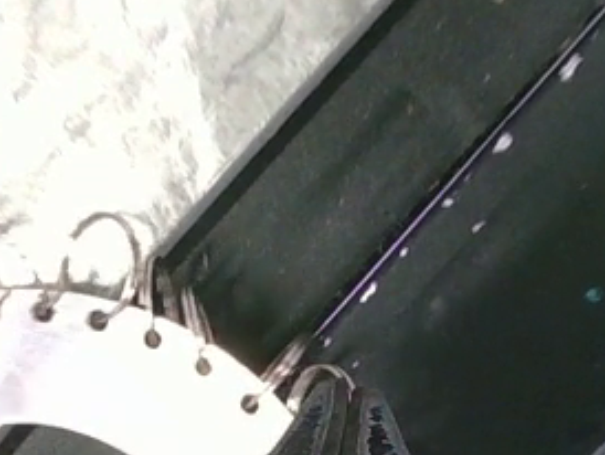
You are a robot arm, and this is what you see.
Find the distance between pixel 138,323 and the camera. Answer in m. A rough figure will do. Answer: 0.17 m
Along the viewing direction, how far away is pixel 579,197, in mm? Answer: 176 mm
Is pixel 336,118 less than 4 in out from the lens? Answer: no
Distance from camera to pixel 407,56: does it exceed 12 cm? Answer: yes
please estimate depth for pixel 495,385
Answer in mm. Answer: 177 mm
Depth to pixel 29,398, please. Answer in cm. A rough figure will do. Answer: 18 cm
